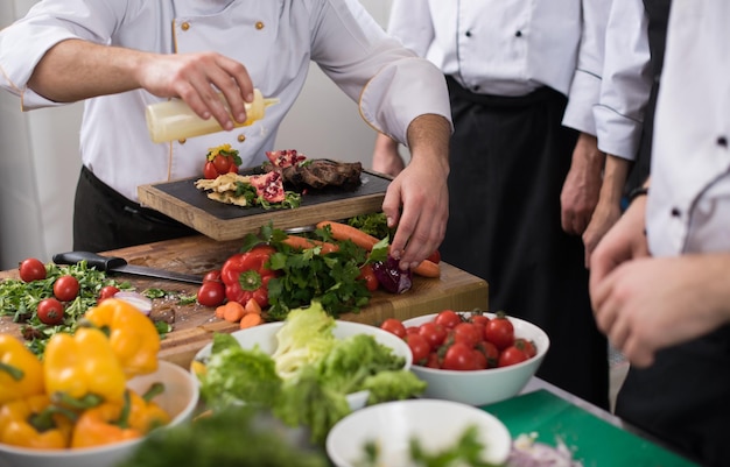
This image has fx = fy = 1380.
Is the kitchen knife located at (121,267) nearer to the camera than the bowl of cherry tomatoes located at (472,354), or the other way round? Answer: the bowl of cherry tomatoes
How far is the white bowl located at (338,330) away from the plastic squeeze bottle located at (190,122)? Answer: 38 cm
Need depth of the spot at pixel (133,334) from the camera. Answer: 159 cm
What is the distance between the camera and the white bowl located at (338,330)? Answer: 178 cm
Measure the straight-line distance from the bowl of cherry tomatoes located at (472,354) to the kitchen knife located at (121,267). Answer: 68 cm
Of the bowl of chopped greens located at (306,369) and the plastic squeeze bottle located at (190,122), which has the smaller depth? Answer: the bowl of chopped greens
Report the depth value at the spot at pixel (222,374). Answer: 158 cm
